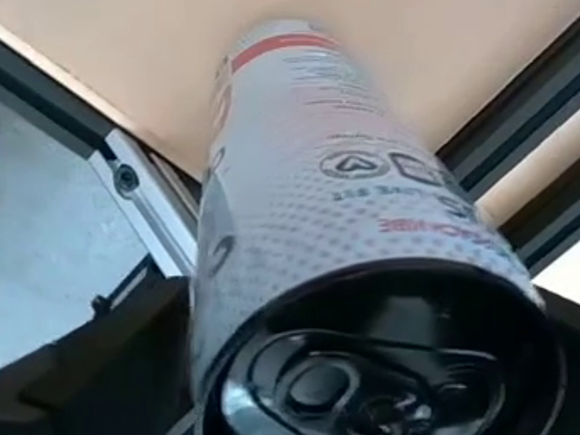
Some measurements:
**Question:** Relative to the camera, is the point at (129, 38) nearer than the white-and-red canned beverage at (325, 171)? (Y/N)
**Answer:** N

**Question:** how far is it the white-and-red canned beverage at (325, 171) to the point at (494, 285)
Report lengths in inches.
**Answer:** 1.4

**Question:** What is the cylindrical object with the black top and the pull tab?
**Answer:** It is a beverage can.

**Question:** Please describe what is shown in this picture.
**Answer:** A white can with a black top, red accents and dark printing is seen up close, in front of a plain beige surface with dark and metallic parts around it.

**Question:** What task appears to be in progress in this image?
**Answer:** Apparently grasping or holding a can.

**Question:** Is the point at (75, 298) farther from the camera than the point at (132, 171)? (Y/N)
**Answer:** Y

